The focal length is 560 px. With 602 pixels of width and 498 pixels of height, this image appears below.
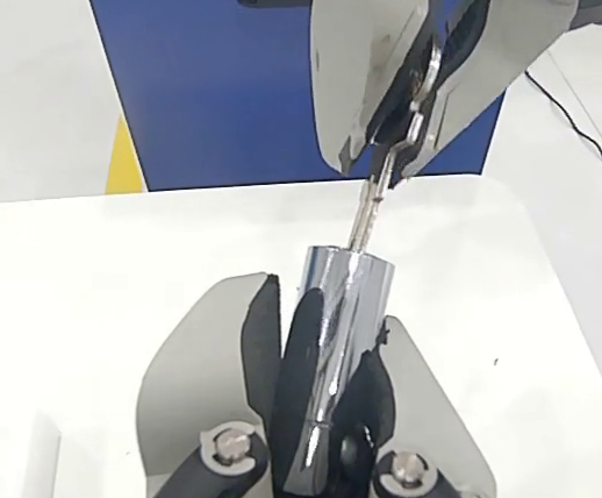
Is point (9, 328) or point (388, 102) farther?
point (9, 328)

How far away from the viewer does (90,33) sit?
2002 millimetres

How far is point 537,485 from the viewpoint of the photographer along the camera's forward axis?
0.363 meters

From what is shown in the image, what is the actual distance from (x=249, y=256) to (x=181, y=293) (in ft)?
0.233

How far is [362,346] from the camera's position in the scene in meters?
0.118

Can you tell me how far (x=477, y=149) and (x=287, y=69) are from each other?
9.03 inches

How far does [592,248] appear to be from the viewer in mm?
1342

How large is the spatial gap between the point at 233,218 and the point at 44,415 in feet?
0.830

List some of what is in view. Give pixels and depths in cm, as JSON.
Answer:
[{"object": "lock", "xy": [330, 357], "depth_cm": 11.5}]

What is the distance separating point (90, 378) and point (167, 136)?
0.932 ft

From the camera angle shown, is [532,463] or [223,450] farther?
[532,463]

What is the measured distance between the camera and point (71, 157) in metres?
1.573

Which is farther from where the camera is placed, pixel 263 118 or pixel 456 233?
pixel 263 118

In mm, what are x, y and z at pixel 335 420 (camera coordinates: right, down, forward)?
(7, 35, 110)

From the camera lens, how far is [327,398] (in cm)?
11.2

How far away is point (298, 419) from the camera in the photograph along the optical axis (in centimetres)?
11.1

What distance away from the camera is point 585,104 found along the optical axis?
174.0 cm

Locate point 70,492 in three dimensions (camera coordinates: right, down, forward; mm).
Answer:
(-161, 168, 369)
